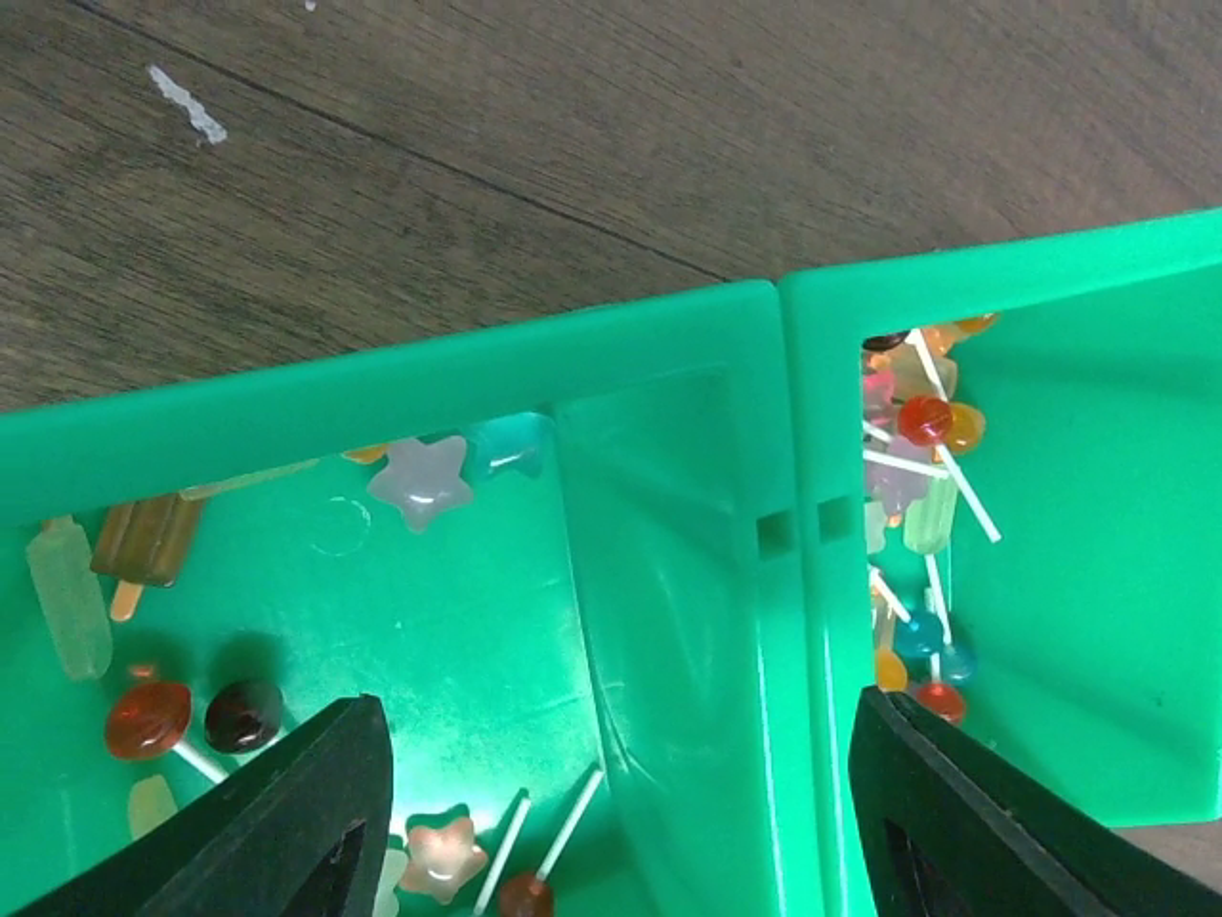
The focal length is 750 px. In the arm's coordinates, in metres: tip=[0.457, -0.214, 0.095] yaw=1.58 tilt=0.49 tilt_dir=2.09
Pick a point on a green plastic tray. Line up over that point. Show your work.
Green plastic tray: at (646, 610)
Spot straight below the gripper: (469, 555)
Gap right in the picture ≈ 0.026 m
Gap up in the picture ≈ -0.004 m
Picture right, in the arm's axes = (cos(yaw), sin(yaw)) = (cos(1.58), sin(1.58)) = (-0.009, 1.000)
Picture up, in the arm's axes = (-sin(yaw), cos(yaw)) = (-1.000, -0.009)
Move = gap right * picture right + gap up * picture up = 0.026 * (-0.009, 1.000) + (-0.004) * (-1.000, -0.009) = (0.004, 0.026) m
Goal = tip + move = (0.457, -0.214) + (0.004, 0.026) = (0.461, -0.188) m
Distance to move = sqrt(0.004^2 + 0.026^2) = 0.026 m
Lined up already (within 0.02 m)? 0.026 >= 0.02, so no
